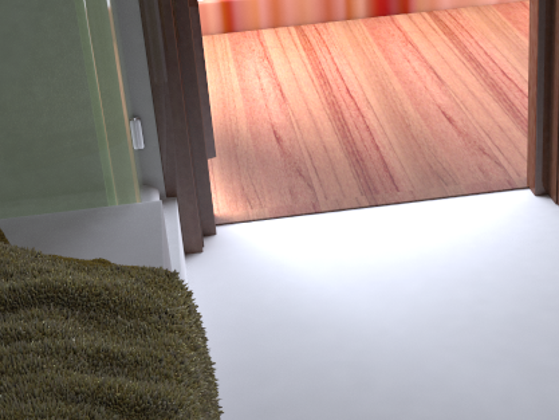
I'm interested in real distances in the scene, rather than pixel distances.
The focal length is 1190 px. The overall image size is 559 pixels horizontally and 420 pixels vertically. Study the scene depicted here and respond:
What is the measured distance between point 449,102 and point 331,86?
1.19ft

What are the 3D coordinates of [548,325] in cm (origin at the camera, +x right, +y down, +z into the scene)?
(47, 20, 205)

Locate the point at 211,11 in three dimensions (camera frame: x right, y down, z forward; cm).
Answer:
(-22, -63, 383)

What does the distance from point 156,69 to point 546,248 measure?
2.72 feet

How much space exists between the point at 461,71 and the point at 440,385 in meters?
1.58

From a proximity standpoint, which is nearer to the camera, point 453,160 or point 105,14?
point 105,14

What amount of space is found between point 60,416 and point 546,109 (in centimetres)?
168

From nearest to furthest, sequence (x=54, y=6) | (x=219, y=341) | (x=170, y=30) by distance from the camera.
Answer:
(x=54, y=6) < (x=219, y=341) < (x=170, y=30)

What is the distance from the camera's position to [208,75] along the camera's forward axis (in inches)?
137

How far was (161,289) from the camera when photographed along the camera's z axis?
1.27 meters

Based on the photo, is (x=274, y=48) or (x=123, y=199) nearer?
(x=123, y=199)

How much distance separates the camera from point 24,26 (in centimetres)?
146

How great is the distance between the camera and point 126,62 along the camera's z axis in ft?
7.41

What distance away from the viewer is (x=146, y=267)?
1315 millimetres

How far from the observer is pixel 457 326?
208 cm

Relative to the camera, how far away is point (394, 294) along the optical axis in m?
2.20

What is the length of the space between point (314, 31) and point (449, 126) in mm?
976

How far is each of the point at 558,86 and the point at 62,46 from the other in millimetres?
1238

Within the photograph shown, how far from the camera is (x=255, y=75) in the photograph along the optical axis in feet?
11.3

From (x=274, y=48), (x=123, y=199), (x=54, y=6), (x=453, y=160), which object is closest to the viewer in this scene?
(x=54, y=6)

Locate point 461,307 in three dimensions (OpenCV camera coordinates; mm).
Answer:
(329, 177, 2134)

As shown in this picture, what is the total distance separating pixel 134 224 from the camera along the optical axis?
4.88 ft
